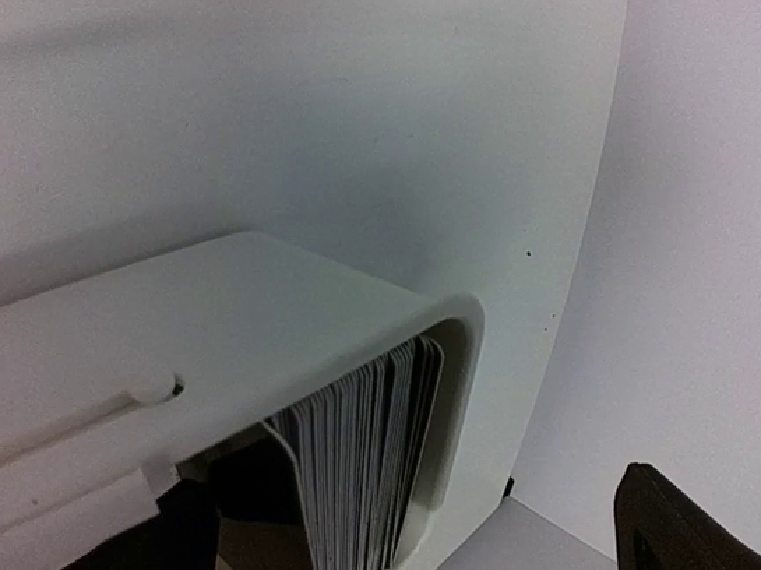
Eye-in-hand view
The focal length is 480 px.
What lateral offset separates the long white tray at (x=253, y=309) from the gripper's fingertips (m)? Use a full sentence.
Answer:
The side-to-side move that centers the gripper on the long white tray at (x=253, y=309) is 0.027m left.
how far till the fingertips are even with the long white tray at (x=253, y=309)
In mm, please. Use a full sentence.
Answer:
Only counting the approach direction, the long white tray at (x=253, y=309) is forward of the fingertip plane by 10mm.
